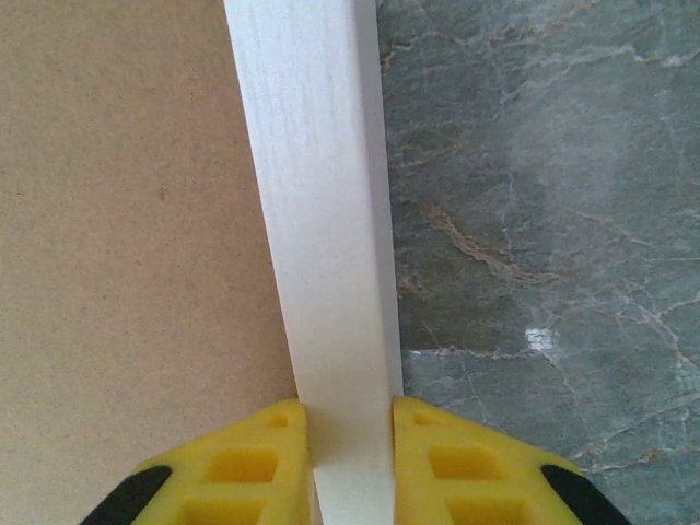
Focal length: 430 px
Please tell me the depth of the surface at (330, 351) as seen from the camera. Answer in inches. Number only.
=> 3
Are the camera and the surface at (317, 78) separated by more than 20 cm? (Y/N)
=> N
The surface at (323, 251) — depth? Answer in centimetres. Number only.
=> 8
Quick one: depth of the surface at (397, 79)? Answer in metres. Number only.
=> 0.08
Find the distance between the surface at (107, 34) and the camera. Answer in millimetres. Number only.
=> 89
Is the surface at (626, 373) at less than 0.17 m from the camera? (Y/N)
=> Y
